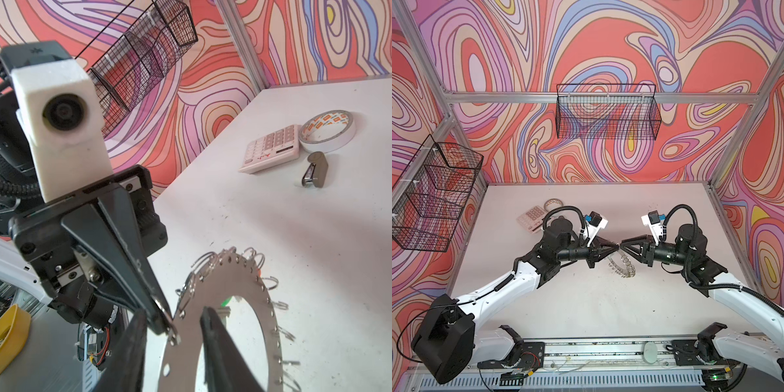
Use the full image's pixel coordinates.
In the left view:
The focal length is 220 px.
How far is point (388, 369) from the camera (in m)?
0.210
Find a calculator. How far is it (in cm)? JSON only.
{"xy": [271, 149], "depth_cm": 48.1}
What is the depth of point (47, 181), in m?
0.137
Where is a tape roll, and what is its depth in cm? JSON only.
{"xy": [326, 131], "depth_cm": 42.2}
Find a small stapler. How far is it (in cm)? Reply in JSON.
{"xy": [315, 170], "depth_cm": 37.5}
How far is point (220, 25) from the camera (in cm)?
68.5
